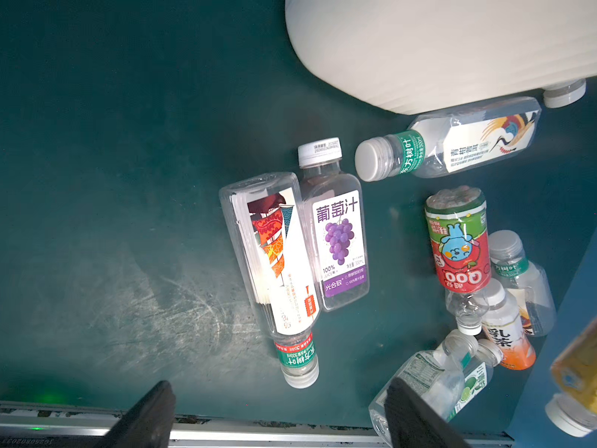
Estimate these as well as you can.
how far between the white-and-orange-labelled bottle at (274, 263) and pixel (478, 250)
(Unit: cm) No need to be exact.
About 27 cm.
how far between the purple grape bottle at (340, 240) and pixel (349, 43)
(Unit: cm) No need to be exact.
About 15 cm.
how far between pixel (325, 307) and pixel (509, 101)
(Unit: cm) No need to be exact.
About 28 cm.
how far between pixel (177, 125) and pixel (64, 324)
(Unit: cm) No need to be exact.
About 18 cm.
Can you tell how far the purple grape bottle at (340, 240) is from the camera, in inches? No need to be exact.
That's 10 in.
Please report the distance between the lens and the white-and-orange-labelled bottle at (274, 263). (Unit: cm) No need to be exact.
About 19 cm from the camera.
